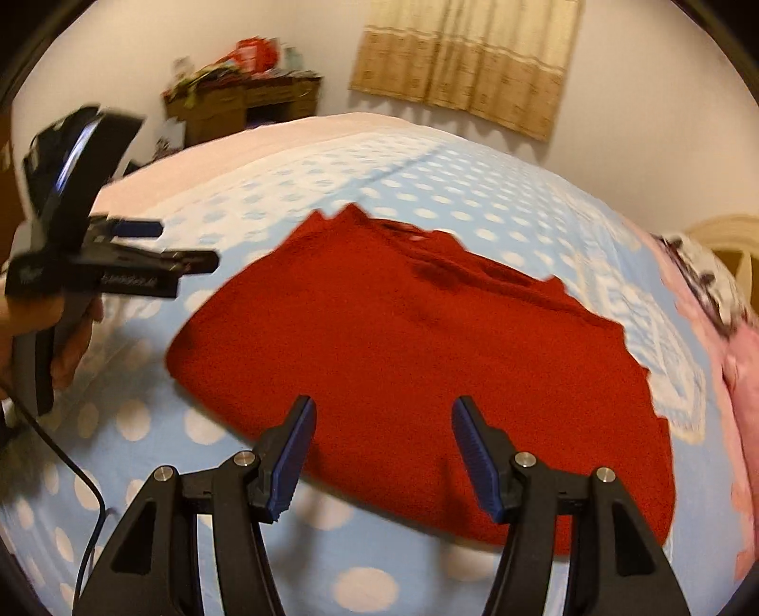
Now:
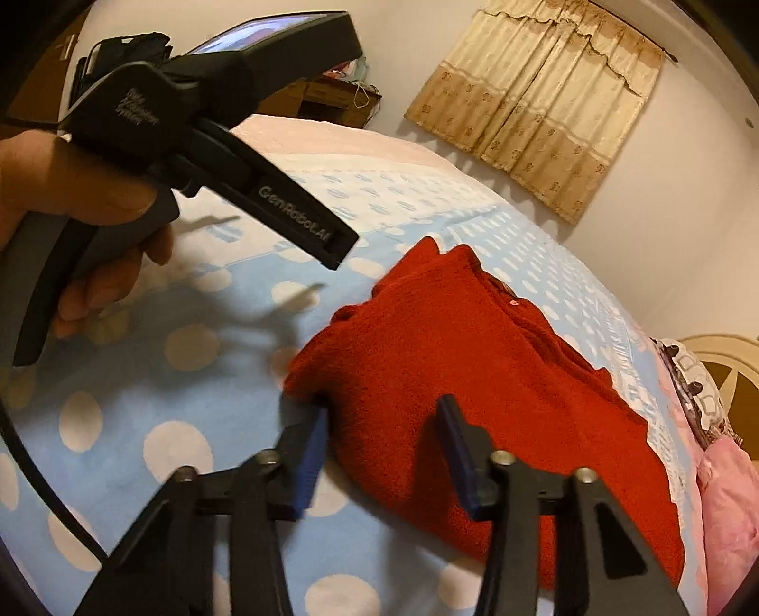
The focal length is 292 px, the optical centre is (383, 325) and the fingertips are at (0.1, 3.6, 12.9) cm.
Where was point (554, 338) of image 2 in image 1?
[470, 260]
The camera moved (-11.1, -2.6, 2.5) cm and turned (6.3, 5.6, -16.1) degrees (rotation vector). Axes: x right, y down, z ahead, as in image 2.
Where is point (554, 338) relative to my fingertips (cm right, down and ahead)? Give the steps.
Same point in image 1: (470, 260)
Lens distortion: too large to triangulate
Estimated depth ≈ 27.5 cm
Right of the camera ≈ 18.3 cm
Down from the camera ≈ 1.3 cm
From the fingertips = (right, down, depth) - fingertips = (18.3, 1.3, 27.5) - (0.1, 3.6, 12.9) = (18.2, -2.3, 14.6) cm
Would closing now pinch that exact spot? no
